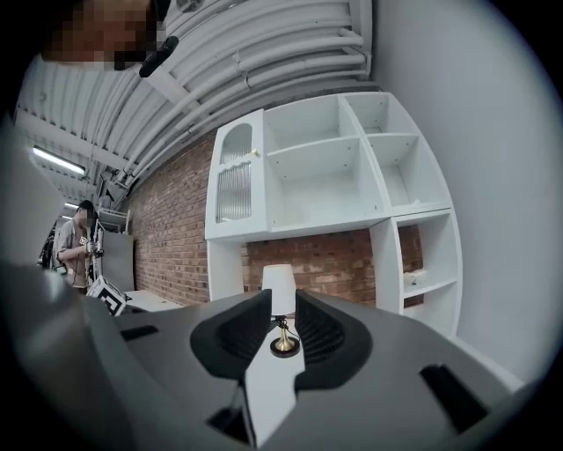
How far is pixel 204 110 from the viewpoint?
95.8 cm

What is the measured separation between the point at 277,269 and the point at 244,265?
410mm

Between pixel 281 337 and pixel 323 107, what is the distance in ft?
3.751

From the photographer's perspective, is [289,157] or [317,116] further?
[317,116]

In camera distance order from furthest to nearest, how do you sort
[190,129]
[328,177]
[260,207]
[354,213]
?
[190,129] → [328,177] → [354,213] → [260,207]

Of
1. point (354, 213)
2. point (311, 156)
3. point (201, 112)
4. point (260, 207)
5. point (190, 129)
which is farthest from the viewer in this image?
point (190, 129)

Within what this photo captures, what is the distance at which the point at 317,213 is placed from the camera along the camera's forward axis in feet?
2.211

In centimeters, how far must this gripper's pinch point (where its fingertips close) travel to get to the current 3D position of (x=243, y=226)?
39.9

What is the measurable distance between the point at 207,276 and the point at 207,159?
1.077m

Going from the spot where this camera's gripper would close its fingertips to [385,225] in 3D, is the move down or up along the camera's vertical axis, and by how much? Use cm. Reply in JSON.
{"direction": "up", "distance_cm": 5.1}

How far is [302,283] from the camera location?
69.9 centimetres

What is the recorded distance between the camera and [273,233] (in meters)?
0.502

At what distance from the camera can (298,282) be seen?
0.704 metres

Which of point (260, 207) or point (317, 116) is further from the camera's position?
point (317, 116)

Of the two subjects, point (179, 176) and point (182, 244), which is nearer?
point (182, 244)

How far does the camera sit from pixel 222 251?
1.983 ft

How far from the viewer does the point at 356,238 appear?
2.149 ft

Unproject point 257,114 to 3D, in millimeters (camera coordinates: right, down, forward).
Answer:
(-138, -579, 579)

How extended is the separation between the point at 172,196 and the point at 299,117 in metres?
1.490

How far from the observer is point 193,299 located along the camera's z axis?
907 millimetres

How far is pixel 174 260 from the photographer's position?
1050mm

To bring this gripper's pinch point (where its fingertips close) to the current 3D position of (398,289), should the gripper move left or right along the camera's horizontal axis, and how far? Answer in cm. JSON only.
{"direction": "right", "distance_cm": 37.3}

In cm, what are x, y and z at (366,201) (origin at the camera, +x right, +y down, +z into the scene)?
(35.4, -10.0, 51.2)

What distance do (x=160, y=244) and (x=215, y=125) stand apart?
4.919 ft

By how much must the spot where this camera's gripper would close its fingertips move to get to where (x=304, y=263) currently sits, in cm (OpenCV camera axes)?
(12.5, 16.4, 60.6)

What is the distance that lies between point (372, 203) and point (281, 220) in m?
0.394

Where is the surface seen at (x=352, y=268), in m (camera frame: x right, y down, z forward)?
(0.362, 0.230, 0.637)
